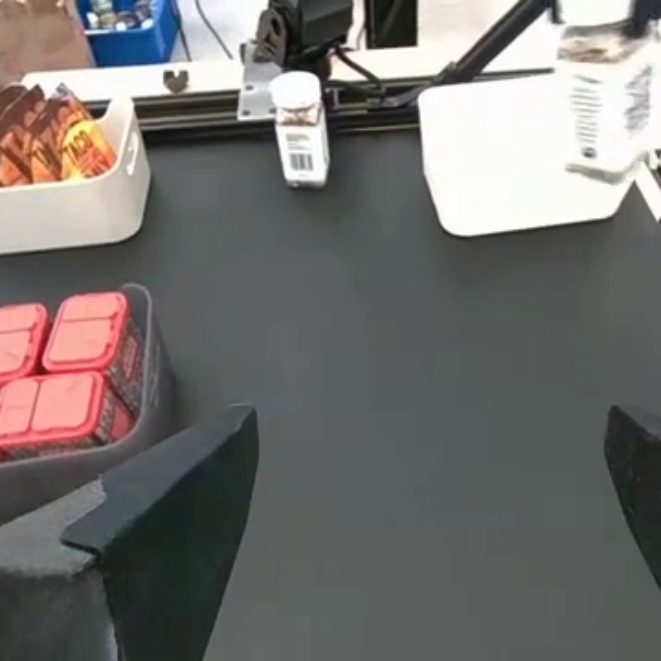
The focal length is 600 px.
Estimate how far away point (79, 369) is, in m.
0.394
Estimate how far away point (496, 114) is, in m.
0.556
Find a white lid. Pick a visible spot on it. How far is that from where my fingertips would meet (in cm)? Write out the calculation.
Where the fingertips would meet: pixel (429, 441), depth ~ 11.0 cm
White lid: pixel (298, 83), depth ~ 55.4 cm
Ahead = object depth - fingertip depth = 55.4 - 11.0 = 44.4 cm
Right of the fingertips ~ -8.1 cm
Down from the fingertips ~ -25.5 cm
Total distance = sqrt(ahead**2 + right**2 + down**2) = sqrt(44.4**2 + (-8.1)**2 + (-25.5)**2) = 51.8 cm
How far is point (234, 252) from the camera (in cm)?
57.7
